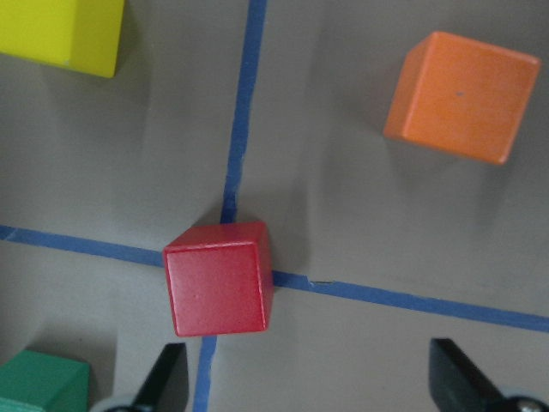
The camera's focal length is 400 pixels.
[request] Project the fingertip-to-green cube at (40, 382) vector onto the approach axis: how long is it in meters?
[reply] 0.079
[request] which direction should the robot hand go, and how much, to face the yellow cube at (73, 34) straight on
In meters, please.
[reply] left: 0.108; up: 0.137
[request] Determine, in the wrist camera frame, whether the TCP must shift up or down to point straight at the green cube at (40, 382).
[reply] down
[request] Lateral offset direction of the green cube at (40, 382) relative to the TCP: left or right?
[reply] left
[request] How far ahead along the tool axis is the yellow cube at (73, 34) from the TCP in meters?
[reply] 0.040
